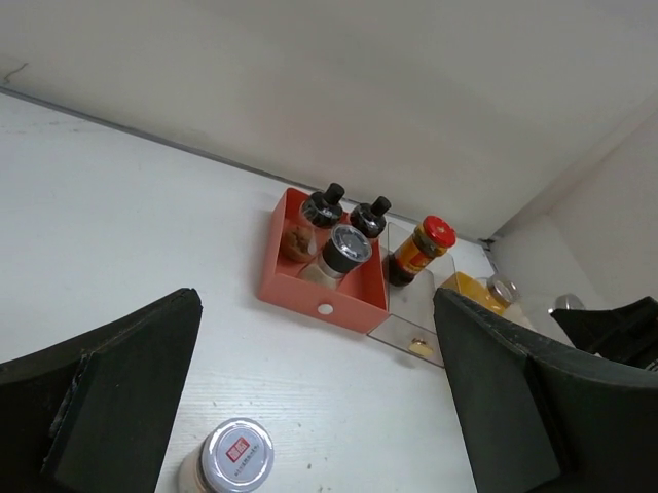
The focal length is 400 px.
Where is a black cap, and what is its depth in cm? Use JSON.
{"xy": [380, 205], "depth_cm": 61.6}
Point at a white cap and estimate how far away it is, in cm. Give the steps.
Location: (239, 451)
Opposite edges: (200, 455), (272, 455)
Span in the image = 272 − 200 = 72 px
Actual span ≈ 6.2 cm
Depth = focal length × actual span / span in the image = 400 × 6.2 / 72 = 34.4 cm
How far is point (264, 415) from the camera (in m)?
0.465
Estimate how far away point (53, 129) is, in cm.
55.6
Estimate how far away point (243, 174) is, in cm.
70.9
